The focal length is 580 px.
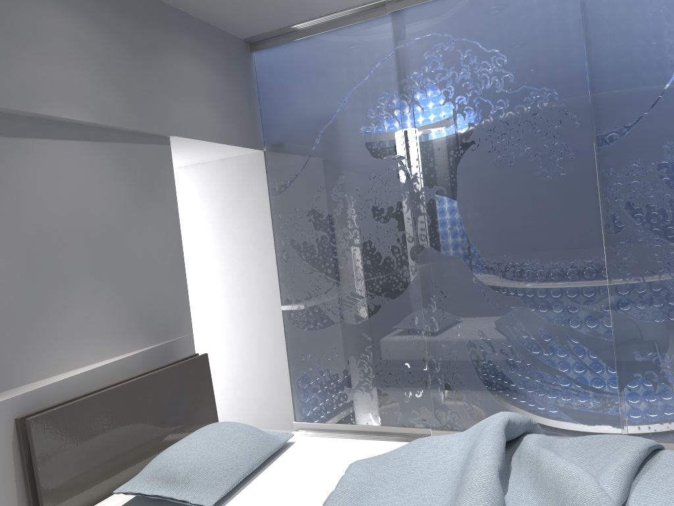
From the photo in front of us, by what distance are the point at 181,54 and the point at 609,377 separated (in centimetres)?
301

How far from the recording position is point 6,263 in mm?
2317

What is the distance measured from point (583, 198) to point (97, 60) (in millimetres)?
2594

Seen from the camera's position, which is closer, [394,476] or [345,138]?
[394,476]

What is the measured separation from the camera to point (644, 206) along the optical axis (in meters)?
3.05

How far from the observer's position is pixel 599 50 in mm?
3088

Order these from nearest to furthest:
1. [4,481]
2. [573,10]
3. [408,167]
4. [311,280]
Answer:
[4,481], [573,10], [408,167], [311,280]

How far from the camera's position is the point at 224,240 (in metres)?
4.31

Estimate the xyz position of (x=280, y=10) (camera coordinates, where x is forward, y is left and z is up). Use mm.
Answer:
(3545, 346, 1473)

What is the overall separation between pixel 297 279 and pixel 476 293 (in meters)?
1.24

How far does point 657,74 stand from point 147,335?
2.92m

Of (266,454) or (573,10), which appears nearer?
(266,454)

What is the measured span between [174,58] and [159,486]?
7.44 ft

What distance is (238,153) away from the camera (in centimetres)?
411

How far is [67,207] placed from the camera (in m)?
2.60

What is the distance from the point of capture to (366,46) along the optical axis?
3.69 m

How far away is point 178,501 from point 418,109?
252 centimetres

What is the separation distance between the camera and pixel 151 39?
10.3ft

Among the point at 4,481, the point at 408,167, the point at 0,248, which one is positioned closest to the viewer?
the point at 4,481

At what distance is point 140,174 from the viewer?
9.89ft

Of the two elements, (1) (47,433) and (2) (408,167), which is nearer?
(1) (47,433)

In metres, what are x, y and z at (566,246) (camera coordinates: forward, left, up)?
(3.25, -1.28, 0.04)

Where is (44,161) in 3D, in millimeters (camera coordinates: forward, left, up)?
(2511, 1258, 395)
